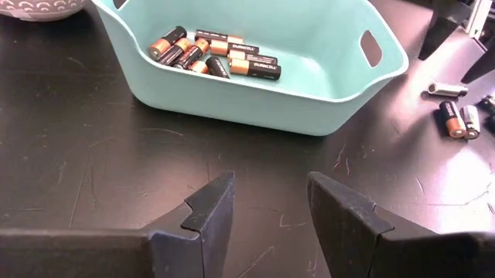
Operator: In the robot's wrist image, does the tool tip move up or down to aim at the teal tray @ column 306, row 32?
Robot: Up, in the camera frame.
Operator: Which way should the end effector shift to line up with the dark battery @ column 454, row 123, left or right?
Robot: I'd say right.
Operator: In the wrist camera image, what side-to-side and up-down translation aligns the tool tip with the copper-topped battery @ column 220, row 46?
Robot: Just 1.7 inches to the left and 2.4 inches up.
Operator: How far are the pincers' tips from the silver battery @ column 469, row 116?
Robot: The fingertips are 11.5 inches from the silver battery @ column 469, row 116.
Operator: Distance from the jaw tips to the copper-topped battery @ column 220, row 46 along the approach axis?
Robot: 7.6 inches along the approach axis.
